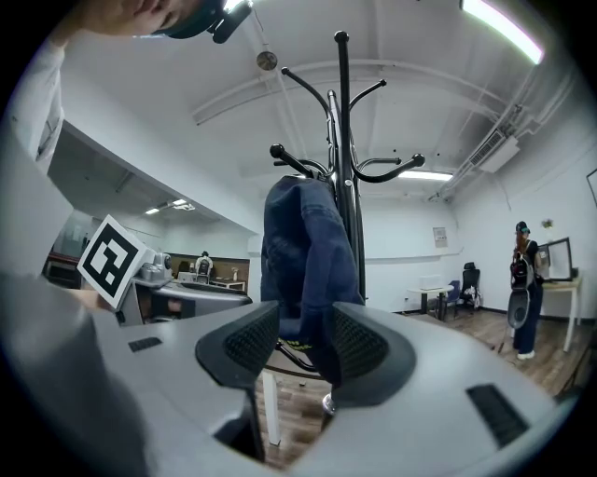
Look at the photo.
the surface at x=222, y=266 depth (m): 3.9
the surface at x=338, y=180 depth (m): 0.2
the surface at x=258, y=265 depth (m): 3.7
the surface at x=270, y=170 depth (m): 3.0
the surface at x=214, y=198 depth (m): 2.5
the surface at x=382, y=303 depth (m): 2.9
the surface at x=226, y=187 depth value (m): 2.7
